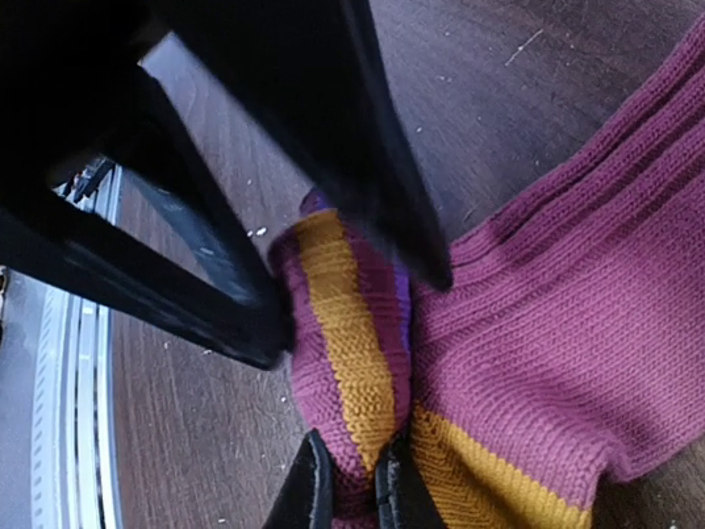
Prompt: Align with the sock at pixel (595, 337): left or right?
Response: right

